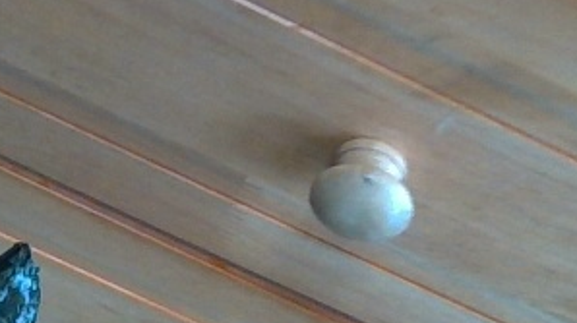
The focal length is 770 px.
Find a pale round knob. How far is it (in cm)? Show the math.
Location: (363, 202)
Edges: (362, 140), (362, 238)
Size in pixels = 238 - 140 = 98 px
Actual size ≈ 2.3 cm
Depth = focal length * actual size / size in pixels = 770 * 2.3 / 98 = 18.1 cm
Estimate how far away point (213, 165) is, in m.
0.211
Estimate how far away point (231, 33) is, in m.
0.177
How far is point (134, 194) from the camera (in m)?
0.231
